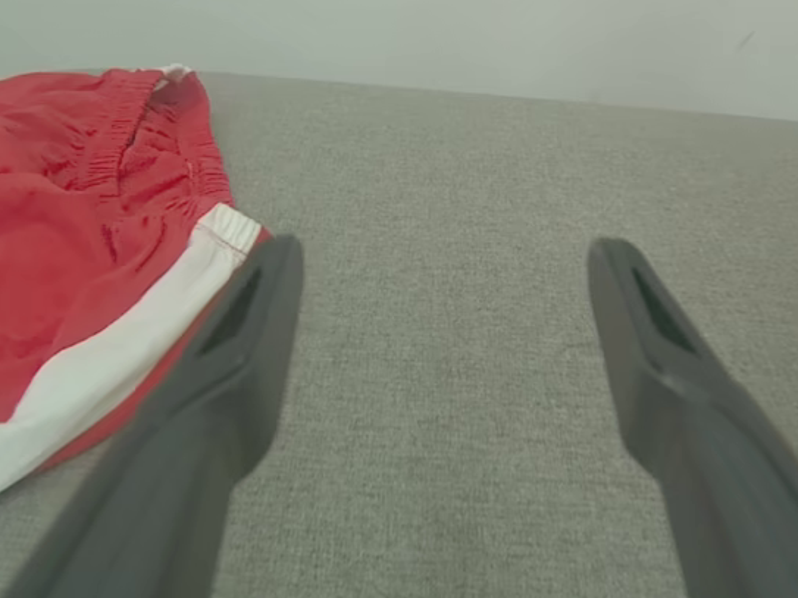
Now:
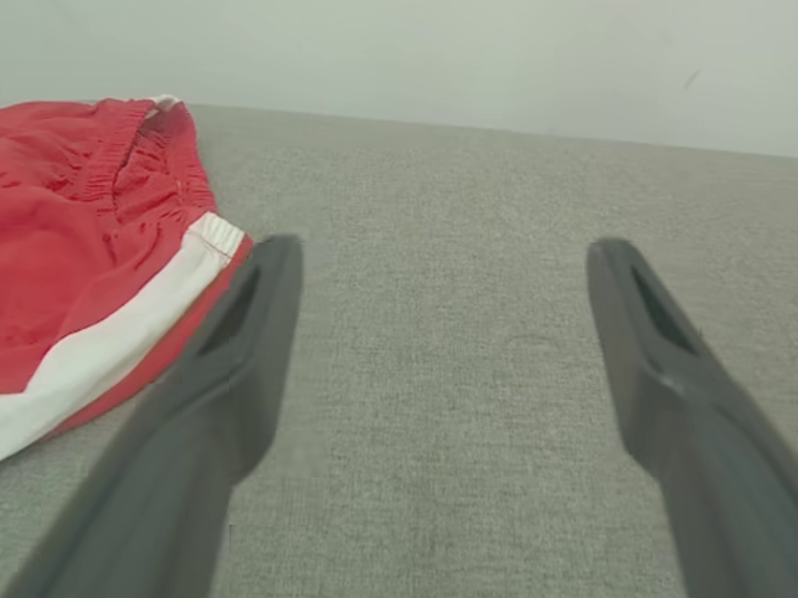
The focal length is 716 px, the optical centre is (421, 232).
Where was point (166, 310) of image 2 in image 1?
[173, 319]
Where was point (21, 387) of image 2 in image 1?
[8, 412]
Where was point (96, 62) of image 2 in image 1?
[107, 26]
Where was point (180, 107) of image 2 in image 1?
[191, 78]
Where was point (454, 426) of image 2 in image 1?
[504, 457]
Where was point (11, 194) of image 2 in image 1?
[1, 183]
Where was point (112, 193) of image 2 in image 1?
[117, 176]
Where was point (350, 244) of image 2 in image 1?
[380, 234]
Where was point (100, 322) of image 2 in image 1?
[99, 333]
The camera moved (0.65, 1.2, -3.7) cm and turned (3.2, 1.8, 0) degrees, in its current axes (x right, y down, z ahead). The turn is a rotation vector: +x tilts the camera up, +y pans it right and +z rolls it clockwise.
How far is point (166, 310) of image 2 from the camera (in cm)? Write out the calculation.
In image 1: (173, 319)
Lens distortion: small
With the camera's turn undone = (173, 319) rotated by (-3.2, -1.8, 0) degrees = (145, 361)
Shift in y = 361 - 310 = 51 px
Pixels from centre = 361 - 232 = 129 px
Depth = (focal length · move down - pixels from centre · move ahead) / shift = (716 · 1.2 - 129 · (-3.7)) / 51 = (859.2 - (-477.3)) / 51 = 1336.5 / 51 = 26.2 cm
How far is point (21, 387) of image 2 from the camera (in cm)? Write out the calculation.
In image 1: (8, 412)
Lens distortion: small
With the camera's turn undone = (8, 412) rotated by (-3.2, -1.8, 0) degrees = (-30, 459)
Shift in y = 459 - 387 = 72 px
Pixels from centre = 459 - 232 = 227 px
Depth = (focal length · move down - pixels from centre · move ahead) / shift = (716 · 1.2 - 227 · (-3.7)) / 72 = (859.2 - (-839.9)) / 72 = 1699.1 / 72 = 23.6 cm
